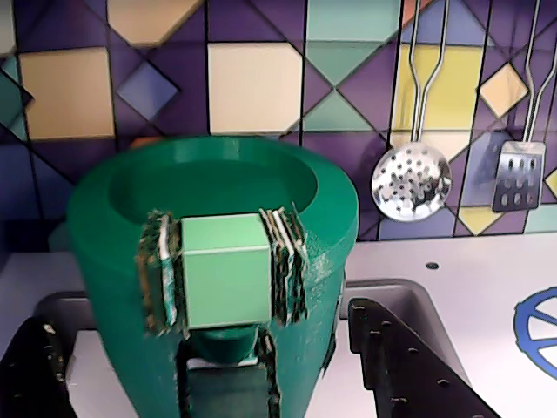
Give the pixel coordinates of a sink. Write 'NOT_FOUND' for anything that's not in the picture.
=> (409, 296)
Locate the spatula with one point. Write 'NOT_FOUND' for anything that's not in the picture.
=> (520, 177)
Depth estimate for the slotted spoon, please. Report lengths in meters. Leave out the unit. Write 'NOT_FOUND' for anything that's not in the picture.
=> 0.346
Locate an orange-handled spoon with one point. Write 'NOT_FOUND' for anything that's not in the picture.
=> NOT_FOUND
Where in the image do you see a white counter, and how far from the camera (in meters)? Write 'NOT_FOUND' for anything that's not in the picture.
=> (470, 261), 0.385 m
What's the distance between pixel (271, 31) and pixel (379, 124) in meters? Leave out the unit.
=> 0.088
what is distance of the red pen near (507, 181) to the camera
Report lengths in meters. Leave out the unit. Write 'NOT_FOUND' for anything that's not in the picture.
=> NOT_FOUND
